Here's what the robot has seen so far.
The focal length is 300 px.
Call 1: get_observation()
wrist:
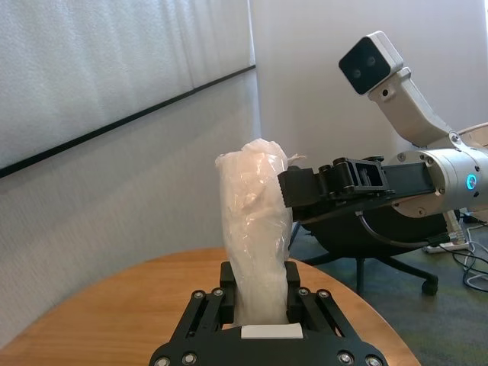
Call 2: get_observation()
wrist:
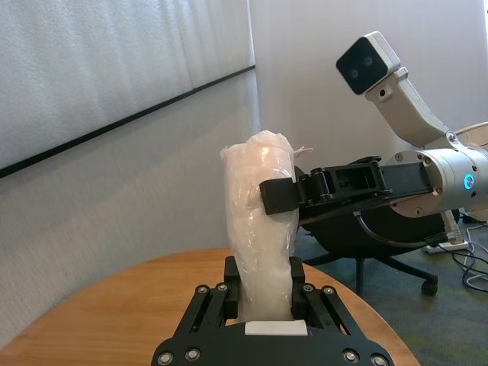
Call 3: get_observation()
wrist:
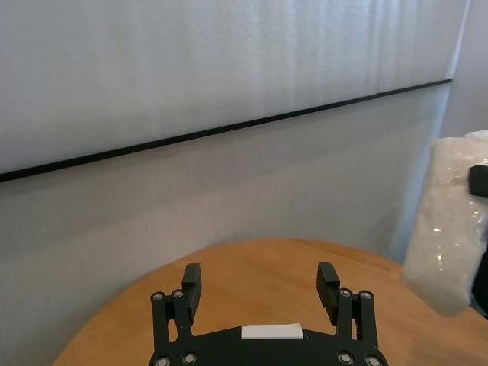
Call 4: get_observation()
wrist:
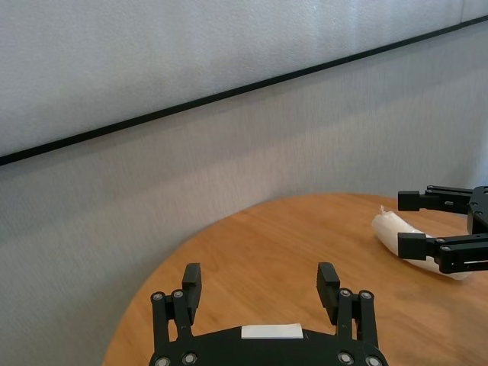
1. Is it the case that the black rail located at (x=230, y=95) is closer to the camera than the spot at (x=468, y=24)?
Yes
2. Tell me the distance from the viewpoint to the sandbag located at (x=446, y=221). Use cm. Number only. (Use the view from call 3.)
18.8
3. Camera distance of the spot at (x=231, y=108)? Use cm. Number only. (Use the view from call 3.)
56.0
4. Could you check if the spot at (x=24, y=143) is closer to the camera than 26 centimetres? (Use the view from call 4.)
No
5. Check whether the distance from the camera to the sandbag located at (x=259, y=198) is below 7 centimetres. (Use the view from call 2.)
No
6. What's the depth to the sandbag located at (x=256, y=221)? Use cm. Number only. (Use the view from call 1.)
16.1
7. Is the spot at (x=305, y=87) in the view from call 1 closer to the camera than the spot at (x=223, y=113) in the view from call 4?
No
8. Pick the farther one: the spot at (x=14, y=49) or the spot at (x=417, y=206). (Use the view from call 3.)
spot at (x=417, y=206)
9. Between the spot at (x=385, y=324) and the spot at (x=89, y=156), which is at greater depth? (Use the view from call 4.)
spot at (x=89, y=156)
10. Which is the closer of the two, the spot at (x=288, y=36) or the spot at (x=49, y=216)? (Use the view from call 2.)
spot at (x=49, y=216)
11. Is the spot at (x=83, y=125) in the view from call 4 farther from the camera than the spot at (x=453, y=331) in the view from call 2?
No
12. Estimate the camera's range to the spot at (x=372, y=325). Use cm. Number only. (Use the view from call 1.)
37.4
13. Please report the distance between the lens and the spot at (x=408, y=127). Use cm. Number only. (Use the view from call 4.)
76.4
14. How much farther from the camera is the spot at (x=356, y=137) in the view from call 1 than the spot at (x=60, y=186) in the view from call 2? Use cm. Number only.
67.4
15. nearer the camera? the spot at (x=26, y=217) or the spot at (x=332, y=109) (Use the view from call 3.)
spot at (x=26, y=217)
